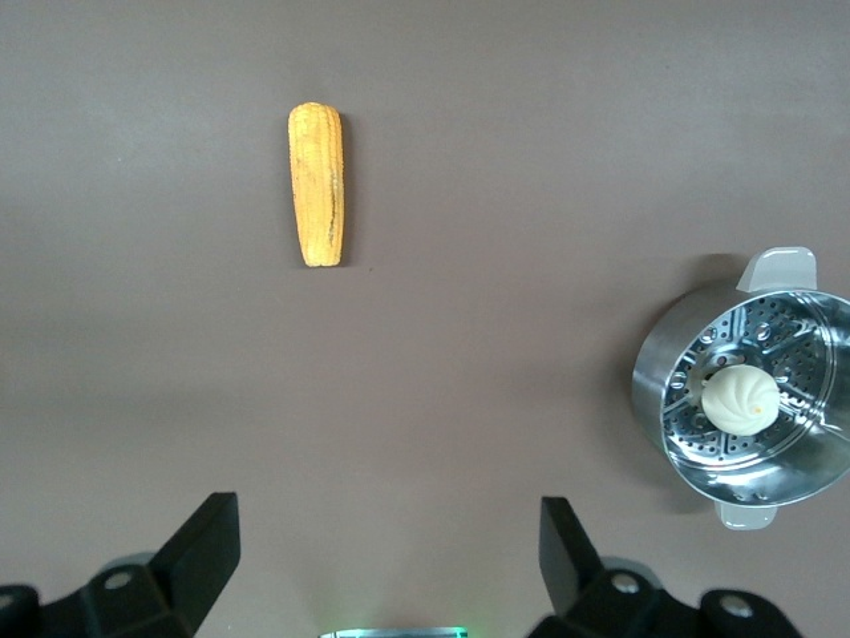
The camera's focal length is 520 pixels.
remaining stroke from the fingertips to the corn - 0.35 m
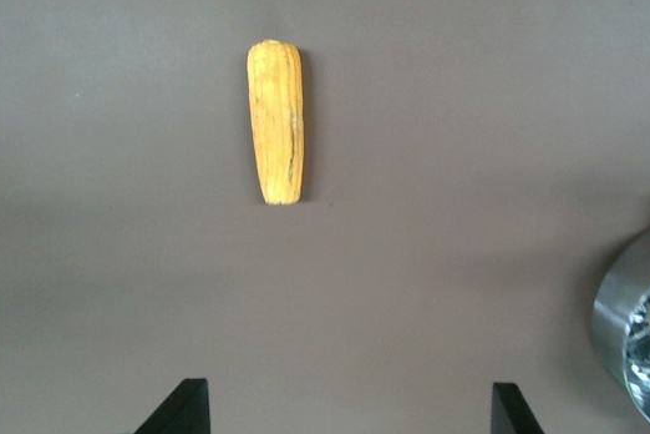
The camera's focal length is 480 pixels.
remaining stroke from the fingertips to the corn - 0.30 m
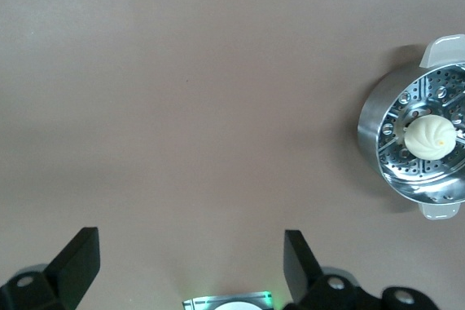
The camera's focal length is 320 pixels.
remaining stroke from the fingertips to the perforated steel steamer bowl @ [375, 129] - 0.34 m
